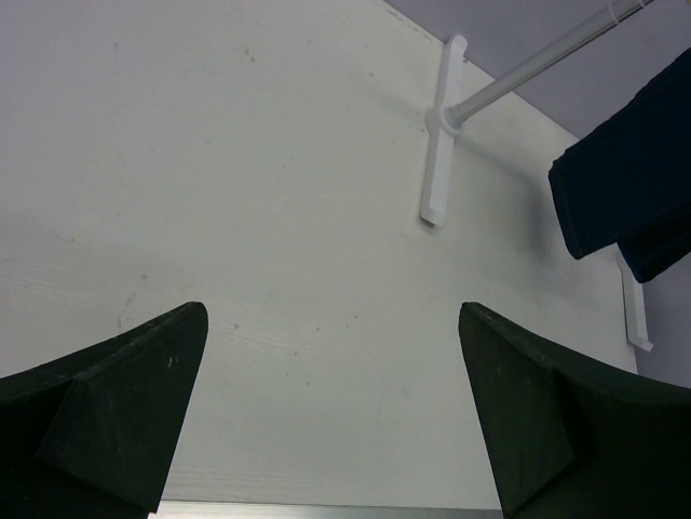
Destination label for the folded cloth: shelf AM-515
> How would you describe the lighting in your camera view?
Dim and slightly uneven
> Tell me the distance from the camera to the point at 438,109. Report lengths in millimetres. No need to be exact. Tell me briefly.
The point at 438,109 is at a depth of 603 mm.
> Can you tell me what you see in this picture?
Two dark gripper fingers are over a speckled white surface, with a white rack-like frame and a dark blue folded cloth hanging at the upper right.
> Report the depth value at the point at 352,282. Report lengths in millimetres. No need to be exact. Answer in a sentence.
In camera coordinates, the point at 352,282 has a depth of 471 mm.
> Distance of the point at 158,110 from camera < 300 mm?
no
> does the point at pixel 633,180 sit further than 200 mm away from the lens
yes
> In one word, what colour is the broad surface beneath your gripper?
White
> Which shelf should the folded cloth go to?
Shelf AM-515
